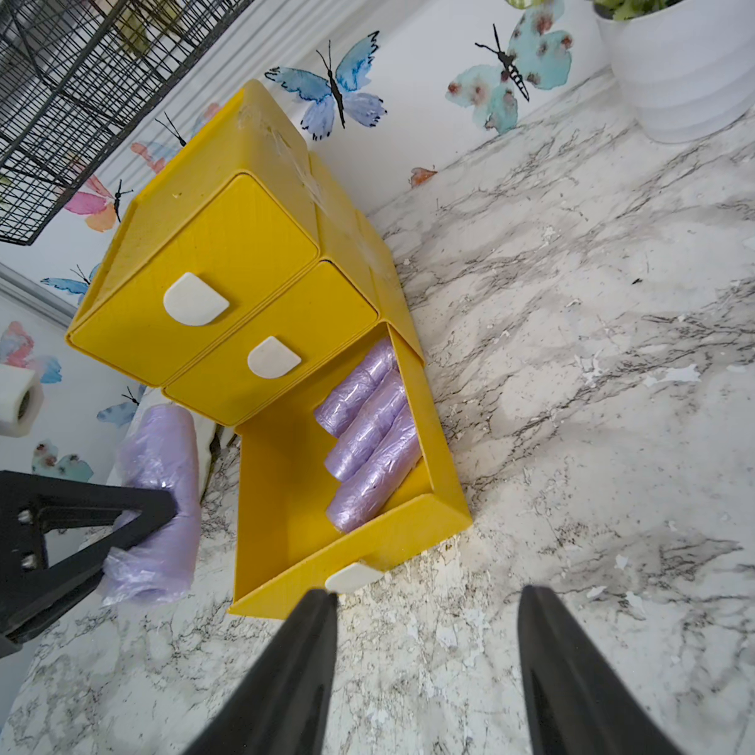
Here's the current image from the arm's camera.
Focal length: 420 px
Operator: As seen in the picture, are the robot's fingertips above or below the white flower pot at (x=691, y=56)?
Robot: below
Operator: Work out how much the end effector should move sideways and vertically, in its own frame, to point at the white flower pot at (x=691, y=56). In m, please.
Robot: right by 0.198 meters; up by 0.144 meters
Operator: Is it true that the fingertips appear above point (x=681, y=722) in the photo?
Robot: yes
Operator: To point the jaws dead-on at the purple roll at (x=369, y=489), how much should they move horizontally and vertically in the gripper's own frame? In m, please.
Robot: left by 0.039 meters; down by 0.137 meters
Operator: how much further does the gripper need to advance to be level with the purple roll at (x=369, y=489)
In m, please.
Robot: 0.199 meters
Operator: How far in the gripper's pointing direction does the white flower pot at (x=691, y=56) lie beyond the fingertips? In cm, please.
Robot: 31.1 centimeters
